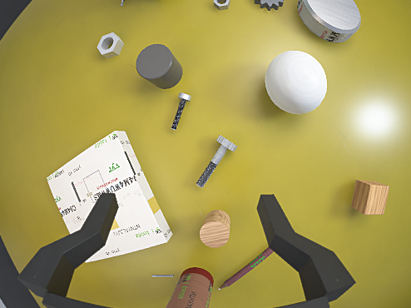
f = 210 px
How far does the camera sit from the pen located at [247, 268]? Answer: 23.8 cm
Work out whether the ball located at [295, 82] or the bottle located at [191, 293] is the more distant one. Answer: The bottle
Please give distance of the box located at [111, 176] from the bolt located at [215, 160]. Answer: 13.0 cm
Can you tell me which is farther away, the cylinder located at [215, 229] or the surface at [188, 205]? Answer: The surface at [188, 205]
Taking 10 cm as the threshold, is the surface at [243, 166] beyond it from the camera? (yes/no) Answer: Yes
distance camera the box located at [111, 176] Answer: 23.7 cm
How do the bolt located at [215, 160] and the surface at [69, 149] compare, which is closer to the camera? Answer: The bolt located at [215, 160]
